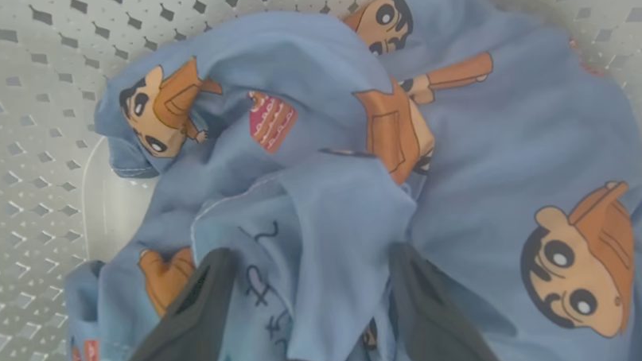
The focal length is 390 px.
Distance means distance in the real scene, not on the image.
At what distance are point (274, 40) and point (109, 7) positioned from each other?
5.7 centimetres

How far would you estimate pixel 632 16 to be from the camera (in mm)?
143

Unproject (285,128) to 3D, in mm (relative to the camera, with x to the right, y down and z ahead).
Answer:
(-12, -17, 129)

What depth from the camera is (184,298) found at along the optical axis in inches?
3.23

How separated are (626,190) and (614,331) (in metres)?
0.046

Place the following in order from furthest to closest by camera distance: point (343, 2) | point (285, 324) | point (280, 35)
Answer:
point (343, 2), point (280, 35), point (285, 324)

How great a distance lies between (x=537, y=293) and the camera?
0.113 metres

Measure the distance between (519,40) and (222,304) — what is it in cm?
14.0

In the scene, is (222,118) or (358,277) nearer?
(358,277)

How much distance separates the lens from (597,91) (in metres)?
0.144

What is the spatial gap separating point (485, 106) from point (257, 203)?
92mm

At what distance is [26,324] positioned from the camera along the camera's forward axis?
14.5 centimetres

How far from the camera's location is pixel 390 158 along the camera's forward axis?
0.128m

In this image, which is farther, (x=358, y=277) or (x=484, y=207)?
(x=484, y=207)

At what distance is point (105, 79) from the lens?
161 millimetres

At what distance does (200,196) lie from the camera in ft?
0.422

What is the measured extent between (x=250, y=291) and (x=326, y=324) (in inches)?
0.80

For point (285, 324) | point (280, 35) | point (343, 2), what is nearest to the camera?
point (285, 324)

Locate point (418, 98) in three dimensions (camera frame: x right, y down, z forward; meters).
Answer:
(0.036, -0.029, 0.145)

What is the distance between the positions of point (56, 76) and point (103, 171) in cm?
5.6

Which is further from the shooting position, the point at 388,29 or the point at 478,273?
the point at 388,29

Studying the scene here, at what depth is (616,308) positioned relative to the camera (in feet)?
0.378

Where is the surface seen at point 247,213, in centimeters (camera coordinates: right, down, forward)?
(-1.9, 0.8, 9.5)
